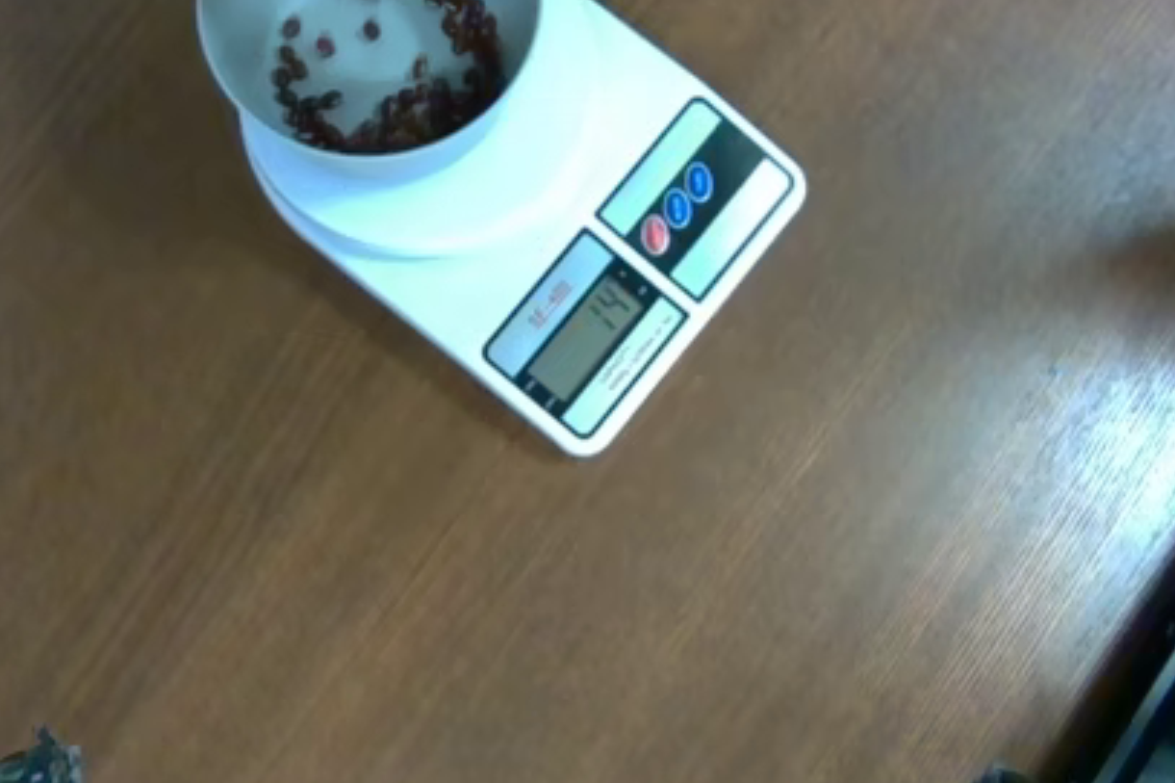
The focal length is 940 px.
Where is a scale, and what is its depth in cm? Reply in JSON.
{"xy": [561, 252], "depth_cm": 37.7}
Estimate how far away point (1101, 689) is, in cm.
37.9
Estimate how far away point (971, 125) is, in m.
0.408
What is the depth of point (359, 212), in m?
0.361
